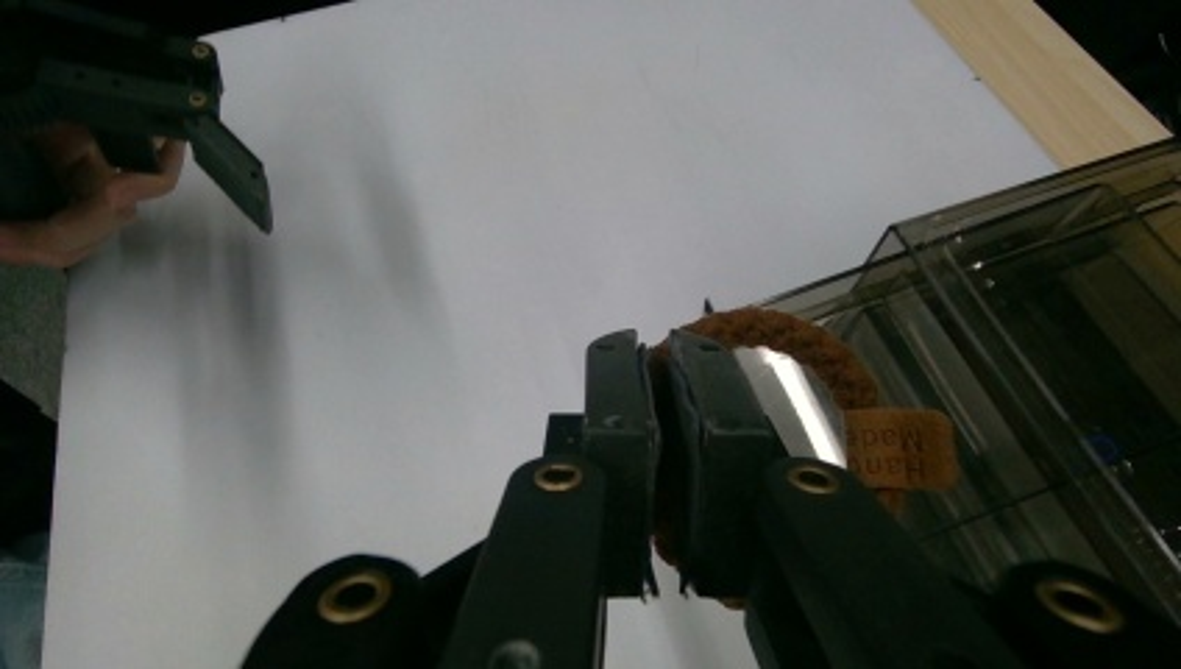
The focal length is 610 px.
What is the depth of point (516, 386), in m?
0.275
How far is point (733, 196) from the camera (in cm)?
31.6
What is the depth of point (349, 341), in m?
0.289
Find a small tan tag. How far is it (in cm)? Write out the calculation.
Location: (901, 439)
Edge pixels: (901, 411), (901, 489)
Span in pixels = 489 - 411 = 78 px
Real span ≈ 1.1 cm
Depth = focal length × real span / span in pixels = 610 × 1.1 / 78 = 8.6 cm
